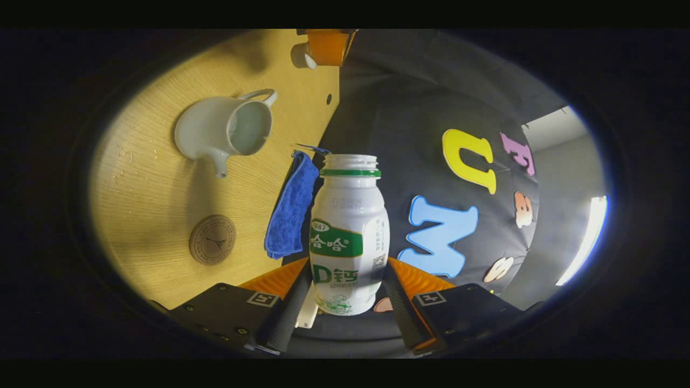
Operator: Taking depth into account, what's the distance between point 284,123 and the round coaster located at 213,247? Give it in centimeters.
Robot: 24.9
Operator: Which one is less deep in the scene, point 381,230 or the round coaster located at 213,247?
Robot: point 381,230
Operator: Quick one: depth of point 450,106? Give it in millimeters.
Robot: 524
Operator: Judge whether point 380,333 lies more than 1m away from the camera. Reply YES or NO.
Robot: NO
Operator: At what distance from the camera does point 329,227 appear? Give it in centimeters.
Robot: 10.4
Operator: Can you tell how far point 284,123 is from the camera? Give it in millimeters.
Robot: 265
